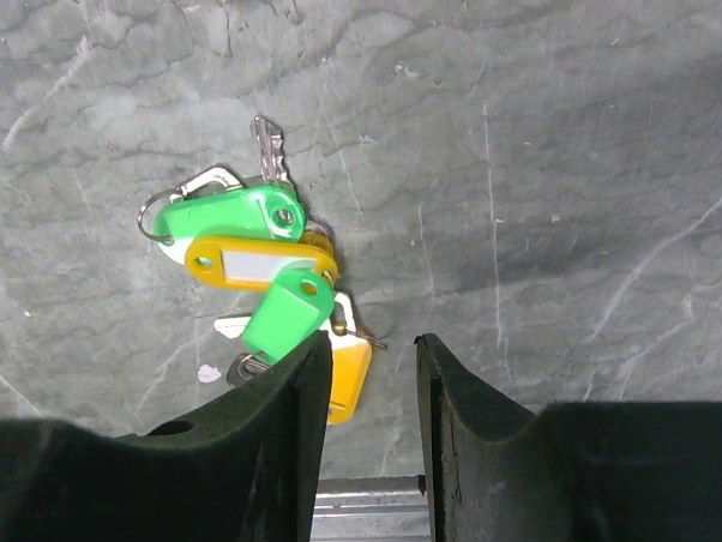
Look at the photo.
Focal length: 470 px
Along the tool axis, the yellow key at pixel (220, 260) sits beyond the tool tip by 2 cm.
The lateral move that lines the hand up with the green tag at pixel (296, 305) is 3 cm to the left.
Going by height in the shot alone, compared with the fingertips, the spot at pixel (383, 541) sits lower.
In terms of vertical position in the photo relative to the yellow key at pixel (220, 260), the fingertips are further down.
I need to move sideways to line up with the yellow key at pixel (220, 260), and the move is 5 cm to the left.
